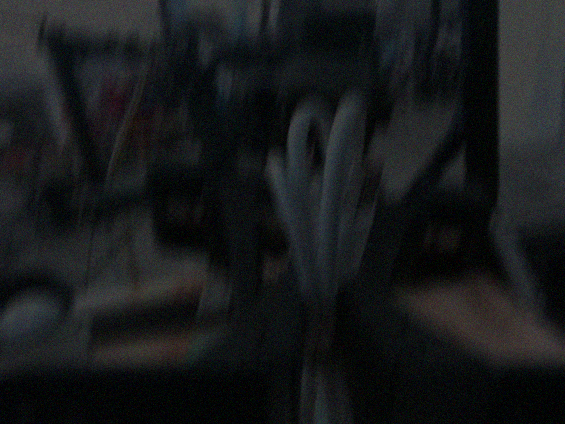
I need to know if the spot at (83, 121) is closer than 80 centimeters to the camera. No
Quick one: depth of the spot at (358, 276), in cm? 9.7 centimeters
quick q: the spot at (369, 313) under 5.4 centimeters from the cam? No
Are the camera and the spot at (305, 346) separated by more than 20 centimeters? No
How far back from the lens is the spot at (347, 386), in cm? 9.0 centimeters
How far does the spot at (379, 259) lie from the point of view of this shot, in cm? 17.1 centimeters
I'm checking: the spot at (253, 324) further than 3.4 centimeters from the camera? Yes
